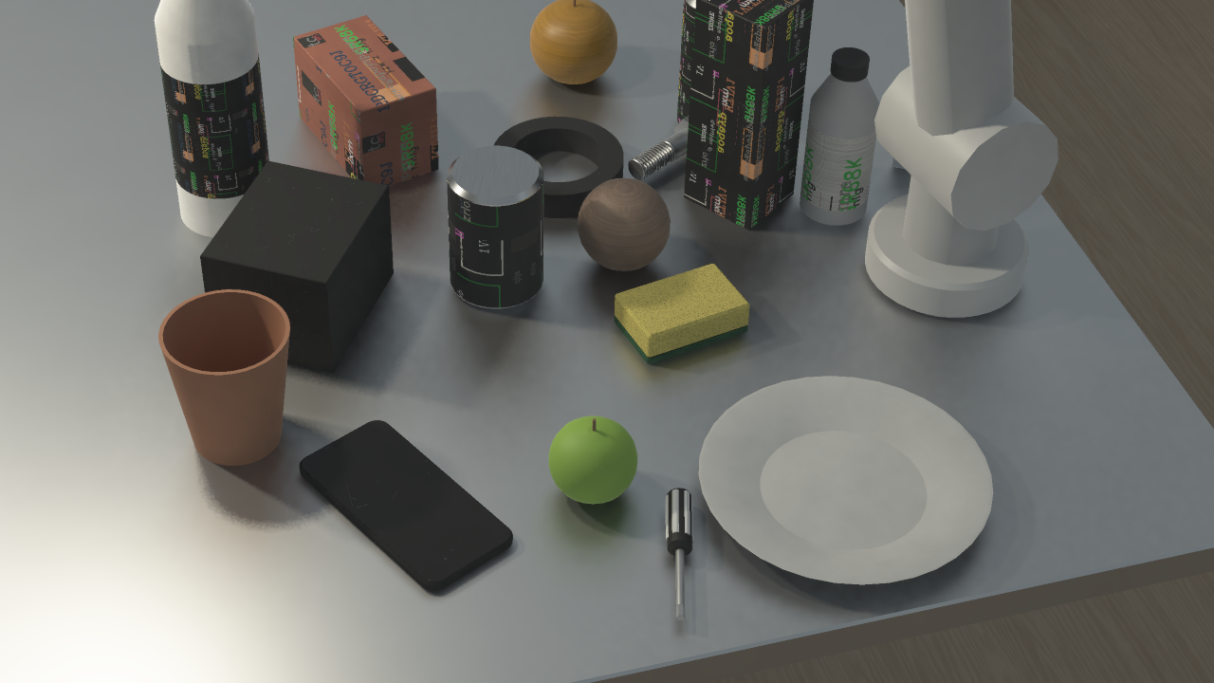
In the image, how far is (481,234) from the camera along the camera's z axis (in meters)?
1.609

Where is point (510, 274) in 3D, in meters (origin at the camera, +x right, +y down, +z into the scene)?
(-0.074, -0.052, 1.636)

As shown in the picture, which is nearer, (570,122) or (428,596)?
(428,596)

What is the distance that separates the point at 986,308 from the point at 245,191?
59.6 cm

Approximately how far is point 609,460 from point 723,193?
35.4 cm

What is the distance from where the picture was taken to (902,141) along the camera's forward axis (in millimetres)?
1619

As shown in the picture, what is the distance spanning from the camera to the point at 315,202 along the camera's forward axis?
1614 millimetres

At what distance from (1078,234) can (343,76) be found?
1.400 m

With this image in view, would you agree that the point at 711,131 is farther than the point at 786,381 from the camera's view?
Yes

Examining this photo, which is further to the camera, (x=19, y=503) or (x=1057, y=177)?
(x=1057, y=177)

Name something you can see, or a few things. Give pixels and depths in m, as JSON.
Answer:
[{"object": "sponge", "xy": [681, 313], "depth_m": 1.620}, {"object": "cup", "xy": [236, 399], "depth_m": 1.471}]

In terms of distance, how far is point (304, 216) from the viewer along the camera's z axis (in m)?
1.600

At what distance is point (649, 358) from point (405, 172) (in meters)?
0.301

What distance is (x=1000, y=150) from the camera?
157.2 centimetres

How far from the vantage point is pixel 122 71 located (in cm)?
189.4

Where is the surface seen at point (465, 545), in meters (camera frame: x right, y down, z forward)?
(-0.098, 0.141, 1.461)

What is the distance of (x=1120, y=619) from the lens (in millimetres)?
2342

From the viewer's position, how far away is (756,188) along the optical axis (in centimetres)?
172.2
